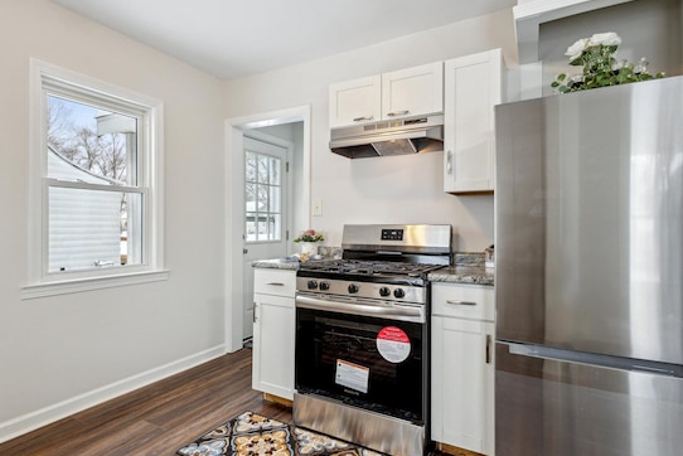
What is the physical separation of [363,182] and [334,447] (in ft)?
5.85

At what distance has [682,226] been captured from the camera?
1.33 m

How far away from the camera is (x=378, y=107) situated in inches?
98.9

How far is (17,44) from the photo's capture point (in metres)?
2.19

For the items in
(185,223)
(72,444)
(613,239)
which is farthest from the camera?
(185,223)

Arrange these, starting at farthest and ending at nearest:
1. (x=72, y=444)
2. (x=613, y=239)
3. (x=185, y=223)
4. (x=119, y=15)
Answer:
(x=185, y=223) → (x=119, y=15) → (x=72, y=444) → (x=613, y=239)

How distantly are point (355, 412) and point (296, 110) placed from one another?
92.6 inches

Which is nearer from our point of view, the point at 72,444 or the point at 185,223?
the point at 72,444

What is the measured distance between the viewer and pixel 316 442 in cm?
209

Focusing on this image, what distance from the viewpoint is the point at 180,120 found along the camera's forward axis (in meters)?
3.20

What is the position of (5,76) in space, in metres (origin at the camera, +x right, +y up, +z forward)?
(-1.90, 0.86, 2.14)

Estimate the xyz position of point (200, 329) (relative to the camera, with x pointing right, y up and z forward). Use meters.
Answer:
(-1.25, -0.90, 3.37)

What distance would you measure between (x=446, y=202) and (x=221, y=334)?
2390 millimetres

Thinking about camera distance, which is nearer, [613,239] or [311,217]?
[613,239]

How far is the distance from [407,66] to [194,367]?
2.96 m

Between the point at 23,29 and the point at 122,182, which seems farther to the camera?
the point at 122,182

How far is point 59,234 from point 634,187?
3066mm

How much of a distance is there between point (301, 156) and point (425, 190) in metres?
2.28

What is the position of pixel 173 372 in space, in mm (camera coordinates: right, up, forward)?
(-1378, -1180, 3083)

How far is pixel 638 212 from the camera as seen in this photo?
1.40 m

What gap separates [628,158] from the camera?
4.65 feet

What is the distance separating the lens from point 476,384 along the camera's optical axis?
73.4 inches

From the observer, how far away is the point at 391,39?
9.35 ft
